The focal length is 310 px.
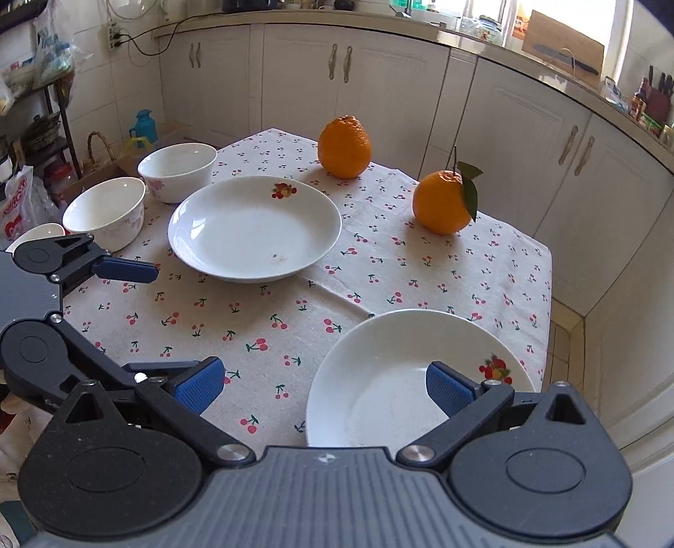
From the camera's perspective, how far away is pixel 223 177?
0.427 metres

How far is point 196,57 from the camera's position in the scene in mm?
1174

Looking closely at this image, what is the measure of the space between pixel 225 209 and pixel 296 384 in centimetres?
23.5

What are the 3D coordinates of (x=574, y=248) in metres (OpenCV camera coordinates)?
(0.864, -0.142, 0.833)

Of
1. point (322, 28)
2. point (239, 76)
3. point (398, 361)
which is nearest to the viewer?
point (398, 361)

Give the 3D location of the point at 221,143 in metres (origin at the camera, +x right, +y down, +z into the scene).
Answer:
(-0.560, -0.779, 1.493)

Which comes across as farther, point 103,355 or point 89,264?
point 89,264

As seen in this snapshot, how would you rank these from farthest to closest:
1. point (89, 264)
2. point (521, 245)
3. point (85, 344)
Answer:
point (521, 245)
point (89, 264)
point (85, 344)

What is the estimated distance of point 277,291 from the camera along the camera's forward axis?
0.970 ft

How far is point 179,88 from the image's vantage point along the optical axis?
137.5 centimetres

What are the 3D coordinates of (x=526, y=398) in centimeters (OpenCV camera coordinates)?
(6.1, 3.3, 7.8)

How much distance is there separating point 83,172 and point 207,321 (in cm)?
134.4

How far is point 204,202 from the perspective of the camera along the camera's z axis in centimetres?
34.5

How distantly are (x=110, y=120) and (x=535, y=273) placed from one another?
199.7 centimetres

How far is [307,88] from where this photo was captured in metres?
1.042

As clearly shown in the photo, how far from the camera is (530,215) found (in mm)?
880

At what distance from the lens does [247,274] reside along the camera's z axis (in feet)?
0.995

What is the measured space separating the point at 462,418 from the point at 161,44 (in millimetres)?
2058

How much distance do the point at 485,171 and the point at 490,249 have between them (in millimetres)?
678

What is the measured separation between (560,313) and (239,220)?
4.033ft

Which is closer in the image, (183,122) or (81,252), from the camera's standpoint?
(81,252)

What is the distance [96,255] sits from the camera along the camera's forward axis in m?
0.193
